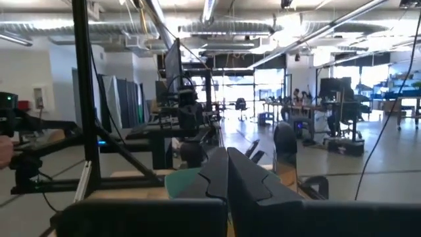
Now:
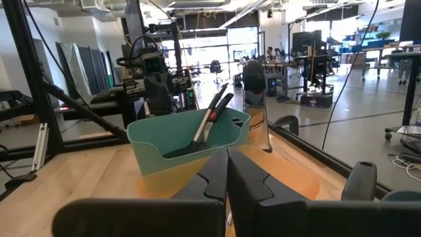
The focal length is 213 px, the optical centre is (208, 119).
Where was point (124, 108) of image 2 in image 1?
[155, 146]
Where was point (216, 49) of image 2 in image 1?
[243, 87]
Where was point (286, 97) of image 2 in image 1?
[312, 140]
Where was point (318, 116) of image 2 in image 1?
[348, 166]
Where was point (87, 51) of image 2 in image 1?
[124, 82]
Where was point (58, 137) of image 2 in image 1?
[97, 174]
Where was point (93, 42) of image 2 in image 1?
[130, 75]
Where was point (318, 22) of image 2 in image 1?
[347, 67]
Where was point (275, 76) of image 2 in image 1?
[301, 118]
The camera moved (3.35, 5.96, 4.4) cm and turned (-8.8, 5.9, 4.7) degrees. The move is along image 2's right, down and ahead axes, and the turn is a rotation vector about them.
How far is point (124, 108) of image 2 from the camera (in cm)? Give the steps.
Match in image 1: (155, 146)
Lens distortion: small
Corrected for the turn = (155, 146) rotated by (8.8, -5.9, -4.7) degrees = (133, 119)
Parallax in y = 119 − 108 = 11 px
Pixels from centre = 119 − 119 = 0 px
Depth = (focal length × move down − pixels from centre × move ahead) / parallax = (213 × 5.96 − 0 × 4.4) / 11 = (1269.48 − 0) / 11 = 1269.48 / 11 = 115.4 cm
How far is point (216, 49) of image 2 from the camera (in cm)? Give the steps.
Match in image 1: (243, 87)
Lens distortion: small
Corrected for the turn = (243, 87) rotated by (8.8, -5.9, -4.7) degrees = (217, 51)
Parallax in y = 51 − 49 = 2 px, too small to triangulate
Estimated depth ≈ 503.5 cm
